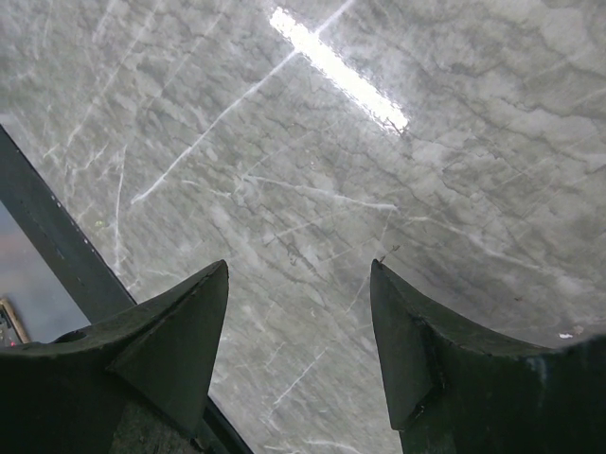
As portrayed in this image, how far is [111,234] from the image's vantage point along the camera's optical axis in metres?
0.340

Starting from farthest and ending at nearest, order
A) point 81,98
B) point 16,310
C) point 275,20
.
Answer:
point 16,310, point 81,98, point 275,20

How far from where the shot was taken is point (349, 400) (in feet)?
0.743

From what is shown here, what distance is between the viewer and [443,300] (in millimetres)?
168

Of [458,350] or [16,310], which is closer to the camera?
[458,350]

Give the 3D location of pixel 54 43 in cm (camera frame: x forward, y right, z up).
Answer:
(28.9, -20.1, 14.2)

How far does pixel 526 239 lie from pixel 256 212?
14.0cm

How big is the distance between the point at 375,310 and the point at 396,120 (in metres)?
0.078

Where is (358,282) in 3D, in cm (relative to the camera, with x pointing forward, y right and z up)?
(19.3, 2.5, -3.0)

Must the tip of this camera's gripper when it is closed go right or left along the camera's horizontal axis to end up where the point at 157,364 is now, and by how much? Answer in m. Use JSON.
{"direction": "left", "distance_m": 0.029}

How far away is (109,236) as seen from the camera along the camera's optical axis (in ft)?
1.128

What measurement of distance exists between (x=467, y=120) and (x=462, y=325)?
0.086 meters

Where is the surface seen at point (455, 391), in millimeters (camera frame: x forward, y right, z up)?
(60, 24, -27)

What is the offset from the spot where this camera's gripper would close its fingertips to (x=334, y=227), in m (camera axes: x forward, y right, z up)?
(0.041, 0.018, 0.017)

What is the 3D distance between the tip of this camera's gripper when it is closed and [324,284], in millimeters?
61

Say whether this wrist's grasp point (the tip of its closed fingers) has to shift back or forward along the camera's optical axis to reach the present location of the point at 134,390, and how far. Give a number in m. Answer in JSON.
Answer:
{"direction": "back", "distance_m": 0.077}

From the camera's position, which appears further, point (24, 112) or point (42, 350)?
point (24, 112)

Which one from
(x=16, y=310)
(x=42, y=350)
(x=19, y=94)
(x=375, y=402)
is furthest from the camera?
(x=16, y=310)

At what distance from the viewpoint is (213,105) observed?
0.693ft

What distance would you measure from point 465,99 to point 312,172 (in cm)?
7.8

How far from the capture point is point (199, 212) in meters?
0.251

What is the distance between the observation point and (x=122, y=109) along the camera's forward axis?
0.264 m

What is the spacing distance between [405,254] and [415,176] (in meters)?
0.037

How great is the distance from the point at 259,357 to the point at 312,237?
116 mm

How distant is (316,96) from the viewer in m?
0.171

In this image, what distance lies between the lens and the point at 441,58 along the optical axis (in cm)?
13.6

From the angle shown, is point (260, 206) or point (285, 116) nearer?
point (285, 116)
